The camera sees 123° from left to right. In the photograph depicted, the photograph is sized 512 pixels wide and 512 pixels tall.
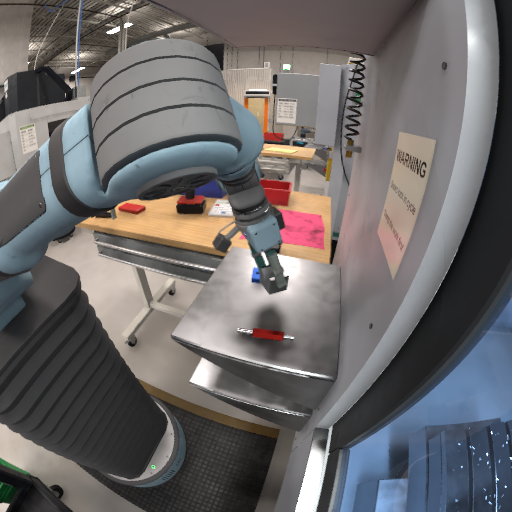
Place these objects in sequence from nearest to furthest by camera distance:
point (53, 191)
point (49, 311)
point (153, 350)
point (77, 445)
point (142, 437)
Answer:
point (53, 191) → point (49, 311) → point (77, 445) → point (142, 437) → point (153, 350)

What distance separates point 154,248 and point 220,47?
621.7 cm

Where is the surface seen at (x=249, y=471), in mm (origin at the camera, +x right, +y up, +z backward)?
(-32, -1070, -846)

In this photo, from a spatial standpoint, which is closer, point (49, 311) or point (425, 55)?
point (425, 55)

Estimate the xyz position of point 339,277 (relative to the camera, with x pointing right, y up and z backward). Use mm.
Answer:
(223, -57, -611)

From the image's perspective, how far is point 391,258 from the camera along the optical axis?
0.806 feet

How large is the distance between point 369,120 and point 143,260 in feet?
2.935

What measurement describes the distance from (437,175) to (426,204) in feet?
0.096

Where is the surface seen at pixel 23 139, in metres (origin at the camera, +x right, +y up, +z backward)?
(-3.148, 1.577, -1.846)

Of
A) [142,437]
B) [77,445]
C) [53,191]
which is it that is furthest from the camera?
[142,437]

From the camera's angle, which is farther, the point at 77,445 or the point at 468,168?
the point at 77,445

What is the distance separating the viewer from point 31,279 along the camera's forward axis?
0.310 metres

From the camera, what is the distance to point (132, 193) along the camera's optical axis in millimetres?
118

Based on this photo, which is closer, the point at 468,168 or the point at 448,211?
the point at 468,168

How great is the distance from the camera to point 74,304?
390 mm

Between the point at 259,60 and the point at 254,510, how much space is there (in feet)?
46.984

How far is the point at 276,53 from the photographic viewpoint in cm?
905.0

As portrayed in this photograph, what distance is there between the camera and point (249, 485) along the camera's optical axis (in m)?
0.780

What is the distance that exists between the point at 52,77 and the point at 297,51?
11.239 m

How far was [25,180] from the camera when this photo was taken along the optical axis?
0.112 metres

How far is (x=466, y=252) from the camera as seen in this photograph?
14.3 centimetres

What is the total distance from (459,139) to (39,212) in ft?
0.986

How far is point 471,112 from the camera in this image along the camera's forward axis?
96 millimetres
